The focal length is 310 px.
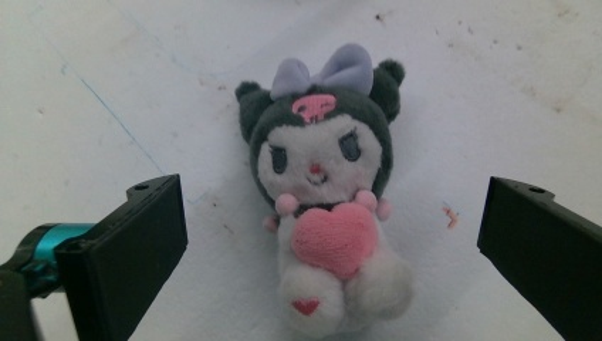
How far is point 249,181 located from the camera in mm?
172

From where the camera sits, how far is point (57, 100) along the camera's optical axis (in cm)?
20.4

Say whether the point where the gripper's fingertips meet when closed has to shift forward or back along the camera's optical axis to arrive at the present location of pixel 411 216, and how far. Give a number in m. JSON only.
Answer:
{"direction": "forward", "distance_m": 0.045}

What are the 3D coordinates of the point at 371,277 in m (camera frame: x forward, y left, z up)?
(0.100, -0.023, -0.035)

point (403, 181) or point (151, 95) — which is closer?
point (403, 181)

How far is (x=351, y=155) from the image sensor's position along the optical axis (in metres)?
0.120

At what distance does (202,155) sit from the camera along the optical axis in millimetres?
180

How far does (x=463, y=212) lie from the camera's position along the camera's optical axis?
0.514 feet

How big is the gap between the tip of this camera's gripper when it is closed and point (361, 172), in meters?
0.017

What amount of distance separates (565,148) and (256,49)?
19.0 cm

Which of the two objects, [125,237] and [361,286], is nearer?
[125,237]

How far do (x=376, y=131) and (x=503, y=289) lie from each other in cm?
9.8

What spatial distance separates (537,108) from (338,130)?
0.434 ft

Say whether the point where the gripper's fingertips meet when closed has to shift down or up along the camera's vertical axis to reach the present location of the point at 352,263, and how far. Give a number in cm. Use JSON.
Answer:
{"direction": "down", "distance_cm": 2.3}

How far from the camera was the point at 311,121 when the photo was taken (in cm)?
12.5

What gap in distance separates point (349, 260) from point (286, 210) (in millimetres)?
32

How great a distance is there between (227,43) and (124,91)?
0.248 feet

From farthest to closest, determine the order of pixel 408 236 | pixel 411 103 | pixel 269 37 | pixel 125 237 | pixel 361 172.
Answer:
pixel 269 37 > pixel 411 103 > pixel 408 236 > pixel 361 172 > pixel 125 237

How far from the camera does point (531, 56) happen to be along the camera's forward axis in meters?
0.186

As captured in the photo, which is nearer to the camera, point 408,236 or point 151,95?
point 408,236

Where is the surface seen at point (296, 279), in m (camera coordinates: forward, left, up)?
(0.103, 0.002, -0.036)

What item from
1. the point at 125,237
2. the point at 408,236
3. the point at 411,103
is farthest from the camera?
the point at 411,103

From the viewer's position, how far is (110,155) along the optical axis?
18.5 cm

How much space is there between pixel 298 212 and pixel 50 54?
0.227 metres

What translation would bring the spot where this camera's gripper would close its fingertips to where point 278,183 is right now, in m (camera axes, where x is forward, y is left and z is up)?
(0.011, 0.019, 0.002)

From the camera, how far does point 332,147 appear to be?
12.0 centimetres

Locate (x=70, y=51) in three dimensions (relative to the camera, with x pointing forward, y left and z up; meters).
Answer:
(0.218, 0.165, 0.085)
